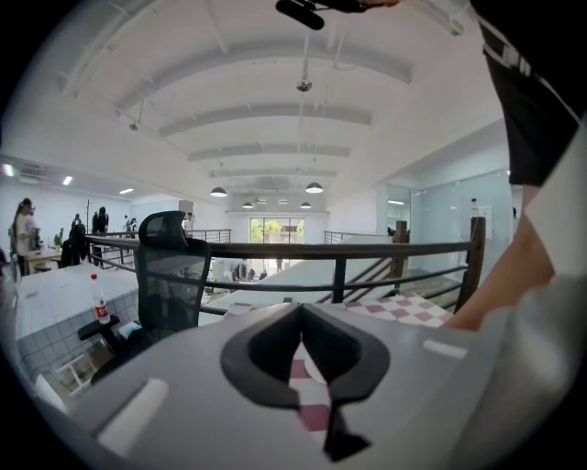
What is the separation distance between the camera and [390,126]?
6.647ft

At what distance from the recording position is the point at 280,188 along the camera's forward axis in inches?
207.08

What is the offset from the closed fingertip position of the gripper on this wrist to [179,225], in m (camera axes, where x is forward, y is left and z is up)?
(0.358, 0.494, 0.095)

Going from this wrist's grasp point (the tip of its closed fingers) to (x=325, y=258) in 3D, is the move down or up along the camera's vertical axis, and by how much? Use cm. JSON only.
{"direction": "down", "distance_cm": 6.0}

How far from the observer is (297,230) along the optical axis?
17.648 feet

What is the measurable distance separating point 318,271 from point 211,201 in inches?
203.23

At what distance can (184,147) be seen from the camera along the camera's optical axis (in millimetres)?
3116

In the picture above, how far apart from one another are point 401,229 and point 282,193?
4343 mm

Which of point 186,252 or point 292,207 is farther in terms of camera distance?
point 292,207

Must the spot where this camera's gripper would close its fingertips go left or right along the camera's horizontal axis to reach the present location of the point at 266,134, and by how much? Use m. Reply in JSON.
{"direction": "left", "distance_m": 0.849}

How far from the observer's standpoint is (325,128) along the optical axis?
9.713 ft

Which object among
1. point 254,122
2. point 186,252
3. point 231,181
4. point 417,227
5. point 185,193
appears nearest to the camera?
point 186,252

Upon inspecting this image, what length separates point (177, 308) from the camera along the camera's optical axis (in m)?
0.441

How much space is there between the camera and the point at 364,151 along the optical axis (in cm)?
319.0

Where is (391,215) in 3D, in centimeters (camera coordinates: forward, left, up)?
(381.9, -291.1, 63.1)

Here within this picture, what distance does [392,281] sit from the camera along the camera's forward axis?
0.730 metres

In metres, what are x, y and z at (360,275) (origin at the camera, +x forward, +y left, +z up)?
(2.228, -1.095, -0.699)

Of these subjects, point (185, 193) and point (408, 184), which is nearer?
point (408, 184)

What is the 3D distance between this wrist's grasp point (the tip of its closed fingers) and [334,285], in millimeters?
646

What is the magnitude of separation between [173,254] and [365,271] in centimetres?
250.0

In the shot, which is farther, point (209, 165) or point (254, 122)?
point (209, 165)

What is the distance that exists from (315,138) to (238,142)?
226.7 centimetres

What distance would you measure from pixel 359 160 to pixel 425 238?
9.705 ft

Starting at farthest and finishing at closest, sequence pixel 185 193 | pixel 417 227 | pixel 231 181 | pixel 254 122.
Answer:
pixel 231 181, pixel 185 193, pixel 417 227, pixel 254 122

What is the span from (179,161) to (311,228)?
5252mm

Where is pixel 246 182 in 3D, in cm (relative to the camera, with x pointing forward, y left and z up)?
(513.1, 204.0, 212.5)

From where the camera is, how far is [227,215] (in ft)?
18.347
